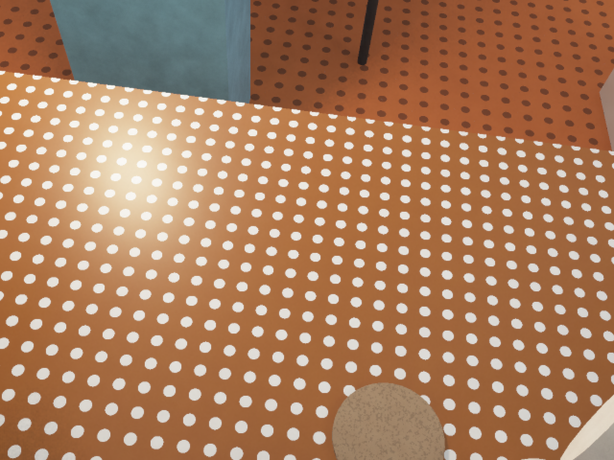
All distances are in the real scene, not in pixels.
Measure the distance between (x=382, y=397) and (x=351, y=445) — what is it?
0.050 m

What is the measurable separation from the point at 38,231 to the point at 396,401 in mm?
379

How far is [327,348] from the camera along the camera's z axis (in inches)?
22.32

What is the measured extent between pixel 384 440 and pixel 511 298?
195mm

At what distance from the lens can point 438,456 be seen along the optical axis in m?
0.516

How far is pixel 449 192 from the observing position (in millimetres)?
679

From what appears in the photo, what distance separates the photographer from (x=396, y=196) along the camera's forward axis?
0.670 metres

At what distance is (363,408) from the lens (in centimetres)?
53.4

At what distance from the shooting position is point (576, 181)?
70.1 centimetres

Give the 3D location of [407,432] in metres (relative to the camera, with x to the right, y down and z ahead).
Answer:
(0.084, 0.170, 0.525)

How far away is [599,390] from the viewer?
56.3 cm

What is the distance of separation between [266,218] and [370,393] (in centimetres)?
20.8

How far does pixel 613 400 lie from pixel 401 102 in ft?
4.803

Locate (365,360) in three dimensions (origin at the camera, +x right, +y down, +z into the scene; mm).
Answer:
(52, 118, 563)

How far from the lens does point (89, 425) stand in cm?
51.3

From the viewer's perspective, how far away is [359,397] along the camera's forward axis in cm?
53.9

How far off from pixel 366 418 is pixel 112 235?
30.1 centimetres

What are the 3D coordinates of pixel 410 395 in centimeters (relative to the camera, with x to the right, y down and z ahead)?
(8.9, 14.3, 54.3)
